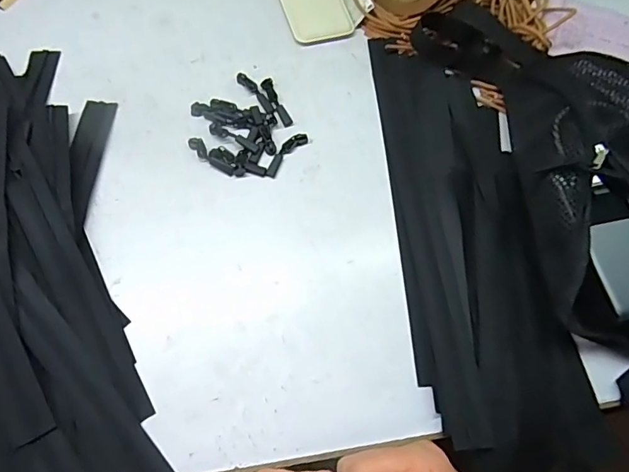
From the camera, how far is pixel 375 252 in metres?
0.414

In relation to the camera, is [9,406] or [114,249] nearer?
[9,406]

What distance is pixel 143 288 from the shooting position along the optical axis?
0.377 metres

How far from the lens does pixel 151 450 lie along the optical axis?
0.330 metres

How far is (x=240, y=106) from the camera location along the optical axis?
450mm

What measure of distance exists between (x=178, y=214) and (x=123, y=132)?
0.105 meters

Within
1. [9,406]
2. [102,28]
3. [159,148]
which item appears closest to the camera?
[9,406]

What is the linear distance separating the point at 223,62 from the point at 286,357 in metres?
0.309

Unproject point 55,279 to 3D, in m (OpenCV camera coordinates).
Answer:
(-0.206, 0.035, 0.349)

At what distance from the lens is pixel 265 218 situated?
1.357 ft

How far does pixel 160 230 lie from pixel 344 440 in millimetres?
228

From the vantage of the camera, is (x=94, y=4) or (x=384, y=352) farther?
(x=94, y=4)

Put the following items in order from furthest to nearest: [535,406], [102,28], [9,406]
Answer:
[102,28] → [535,406] → [9,406]

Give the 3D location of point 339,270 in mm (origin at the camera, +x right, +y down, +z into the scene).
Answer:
(20, 30, 406)

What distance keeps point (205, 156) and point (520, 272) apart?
0.973ft

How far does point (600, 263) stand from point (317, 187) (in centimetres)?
23.2

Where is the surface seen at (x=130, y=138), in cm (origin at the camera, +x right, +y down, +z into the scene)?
(-17.8, -9.4, 42.6)

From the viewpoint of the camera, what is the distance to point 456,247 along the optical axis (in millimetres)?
411

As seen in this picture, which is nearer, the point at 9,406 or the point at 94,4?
the point at 9,406

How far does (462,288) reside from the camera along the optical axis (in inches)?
15.76

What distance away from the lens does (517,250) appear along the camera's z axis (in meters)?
0.421

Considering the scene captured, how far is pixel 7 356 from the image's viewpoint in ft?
1.055

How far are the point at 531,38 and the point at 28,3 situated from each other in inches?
21.30
